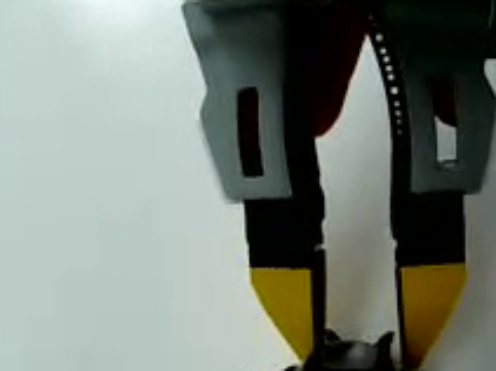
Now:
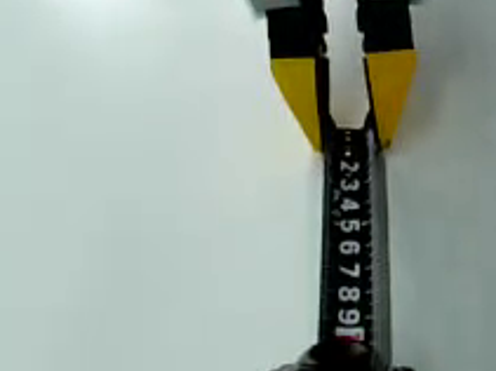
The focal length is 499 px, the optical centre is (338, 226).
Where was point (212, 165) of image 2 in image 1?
hidden
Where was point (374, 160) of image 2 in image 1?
moved
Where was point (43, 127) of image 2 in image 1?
[65, 129]
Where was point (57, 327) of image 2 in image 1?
[71, 323]
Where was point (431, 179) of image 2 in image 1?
hidden
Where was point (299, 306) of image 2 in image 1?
hidden
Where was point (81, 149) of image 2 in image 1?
[102, 151]
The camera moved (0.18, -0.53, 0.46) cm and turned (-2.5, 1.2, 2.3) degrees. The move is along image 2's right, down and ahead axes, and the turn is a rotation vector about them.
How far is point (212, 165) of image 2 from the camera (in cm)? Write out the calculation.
Match in image 1: hidden, so can't triangulate
Depth by eye: about 24.0 cm
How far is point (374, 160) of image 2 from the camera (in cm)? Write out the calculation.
Match in image 1: it moved, so can't triangulate
Depth by eye: about 22.3 cm
